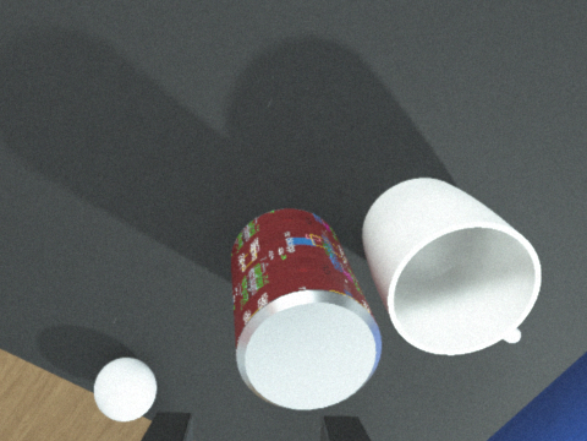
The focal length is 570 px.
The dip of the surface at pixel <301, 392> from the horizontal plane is 0 degrees.
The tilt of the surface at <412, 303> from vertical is 4 degrees.
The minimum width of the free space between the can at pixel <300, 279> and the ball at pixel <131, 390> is 86 millimeters.
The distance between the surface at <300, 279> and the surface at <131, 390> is 163 millimeters.
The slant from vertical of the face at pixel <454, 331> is 1 degree.
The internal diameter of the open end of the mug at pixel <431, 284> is 78 millimeters.
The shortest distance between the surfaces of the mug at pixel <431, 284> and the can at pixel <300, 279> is 11 millimeters.
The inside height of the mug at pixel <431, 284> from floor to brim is 72 millimeters.
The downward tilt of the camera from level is 65 degrees.
